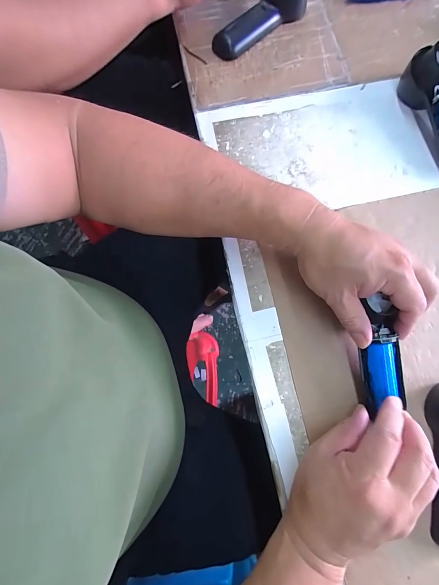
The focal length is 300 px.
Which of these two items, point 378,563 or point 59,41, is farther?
point 59,41

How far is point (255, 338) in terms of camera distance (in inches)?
12.55

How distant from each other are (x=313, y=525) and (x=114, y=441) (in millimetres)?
169

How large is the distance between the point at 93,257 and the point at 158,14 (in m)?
0.357

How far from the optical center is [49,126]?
248 mm

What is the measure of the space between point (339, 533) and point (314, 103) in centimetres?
45.4

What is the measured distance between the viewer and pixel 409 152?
36.0 cm

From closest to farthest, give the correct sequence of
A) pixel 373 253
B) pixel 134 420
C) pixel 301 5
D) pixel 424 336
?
pixel 373 253
pixel 134 420
pixel 424 336
pixel 301 5

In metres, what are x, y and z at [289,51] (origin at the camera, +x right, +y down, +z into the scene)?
(0.093, -0.314, 0.394)

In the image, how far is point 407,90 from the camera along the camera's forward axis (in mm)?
364

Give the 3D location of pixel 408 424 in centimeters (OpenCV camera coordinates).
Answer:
(16.4, 11.5, 24.5)

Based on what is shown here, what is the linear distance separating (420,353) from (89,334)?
0.326 metres

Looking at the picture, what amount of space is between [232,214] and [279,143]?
0.529 feet

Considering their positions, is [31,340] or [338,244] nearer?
[31,340]

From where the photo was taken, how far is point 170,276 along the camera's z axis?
59.8 cm

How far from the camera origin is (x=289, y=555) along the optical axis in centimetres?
23.2

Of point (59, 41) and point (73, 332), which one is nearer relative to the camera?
point (73, 332)

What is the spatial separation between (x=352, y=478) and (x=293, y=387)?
0.334 feet

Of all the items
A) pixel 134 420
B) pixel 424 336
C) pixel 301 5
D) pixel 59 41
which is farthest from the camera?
pixel 301 5

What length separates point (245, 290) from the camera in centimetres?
33.2

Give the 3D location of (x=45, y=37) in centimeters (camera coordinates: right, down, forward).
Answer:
(-18.1, -26.9, 34.1)

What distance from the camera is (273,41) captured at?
0.398 metres

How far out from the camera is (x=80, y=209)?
0.963 feet
